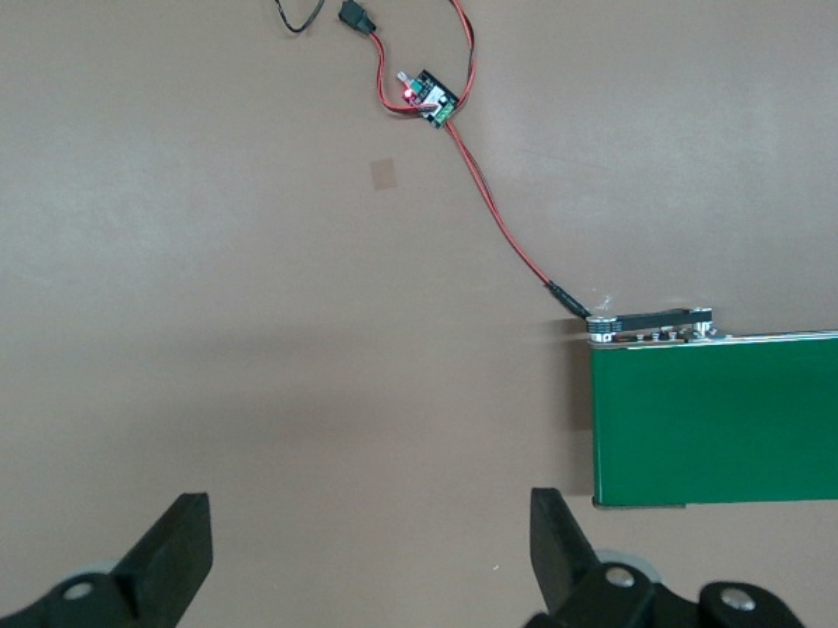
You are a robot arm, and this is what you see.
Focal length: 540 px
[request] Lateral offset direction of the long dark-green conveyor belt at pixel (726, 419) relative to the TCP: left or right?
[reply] right
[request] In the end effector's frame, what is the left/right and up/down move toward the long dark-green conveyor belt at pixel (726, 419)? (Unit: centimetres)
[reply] right by 29.6 and down by 7.6
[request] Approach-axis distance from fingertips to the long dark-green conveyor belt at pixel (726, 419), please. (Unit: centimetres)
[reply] 31.6
